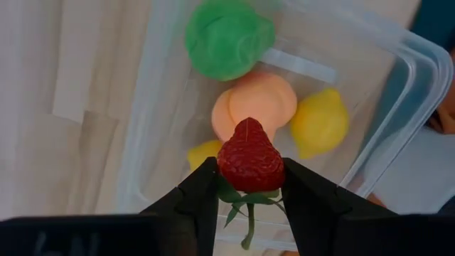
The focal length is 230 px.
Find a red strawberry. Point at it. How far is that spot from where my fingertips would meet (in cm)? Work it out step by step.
Where the fingertips would meet: pixel (250, 170), depth: about 11.0 cm
Red strawberry: pixel (250, 161), depth: about 8.9 cm
Ahead = object depth - fingertip depth = 8.9 - 11.0 = -2.1 cm
Right of the fingertips: about -0.2 cm
Down from the fingertips: about -0.7 cm
Straight-line distance = sqrt(ahead^2 + right^2 + down^2) = sqrt((-2.1)^2 + (-0.2)^2 + (-0.7)^2) = 2.2 cm
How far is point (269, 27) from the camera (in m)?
0.134
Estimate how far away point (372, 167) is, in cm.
23.8
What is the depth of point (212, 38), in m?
0.128
